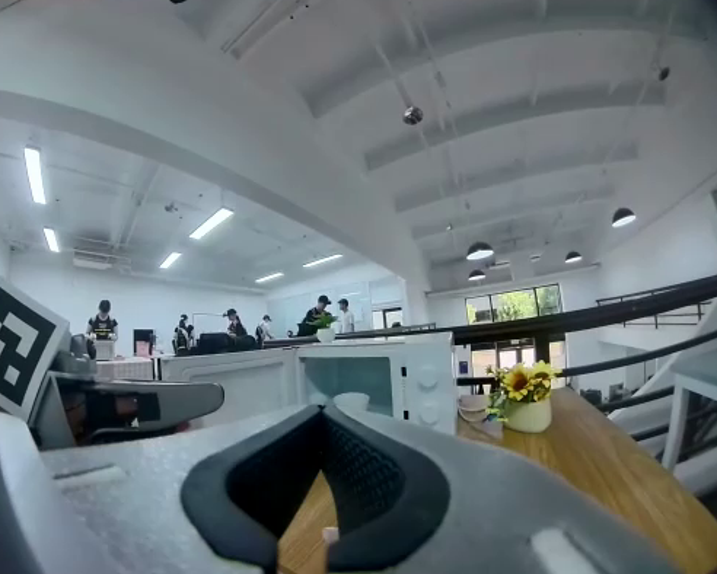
Q: How much is the distance from the microwave at 375,378 to the spot at pixel 502,415?
A: 0.20m
B: 0.43m
A: B
Q: How much is the distance from the spot at pixel 168,162 to the spot at pixel 238,246?
A: 4.12m
B: 2.91m
A: A
Q: How much is the distance from the spot at pixel 300,297 to the spot at pixel 232,265?
A: 2.05m
B: 0.97m
C: 4.33m
A: A
Q: How much is the distance from the spot at pixel 446,203 to the spot at pixel 249,257?
A: 4.82m
B: 8.07m
C: 13.50m
A: A
